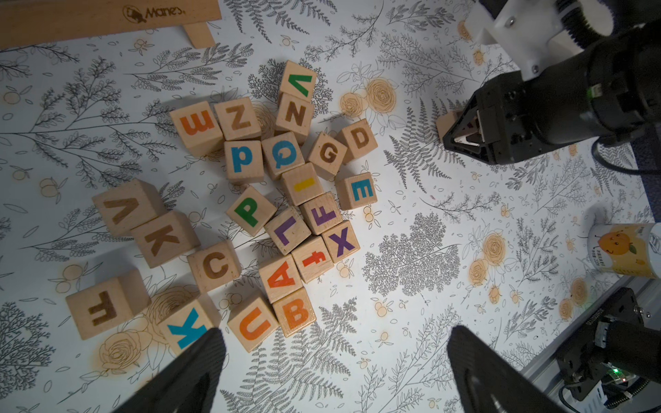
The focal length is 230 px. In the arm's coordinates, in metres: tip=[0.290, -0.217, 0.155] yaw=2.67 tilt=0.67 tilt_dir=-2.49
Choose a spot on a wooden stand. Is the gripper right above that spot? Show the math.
Wooden stand: at (107, 17)
Where the gripper would land: (292, 284)
Gap right in the picture ~ -0.130 m
Gap up in the picture ~ 0.174 m
Picture right, in the arm's axes = (cos(yaw), sin(yaw)) = (cos(2.67), sin(2.67)) = (-0.891, 0.454)
Picture up, in the arm's axes = (-sin(yaw), cos(yaw)) = (-0.454, -0.891)
Move = gap right * picture right + gap up * picture up = -0.130 * (-0.891, 0.454) + 0.174 * (-0.454, -0.891) = (0.037, -0.214) m
Target = tip + move = (0.290, -0.217) + (0.037, -0.214) = (0.327, -0.431) m
Length of the move = sqrt(0.037**2 + (-0.214)**2) = 0.217 m
Lined up (within 0.02 m)? 0.217 >= 0.02, so no
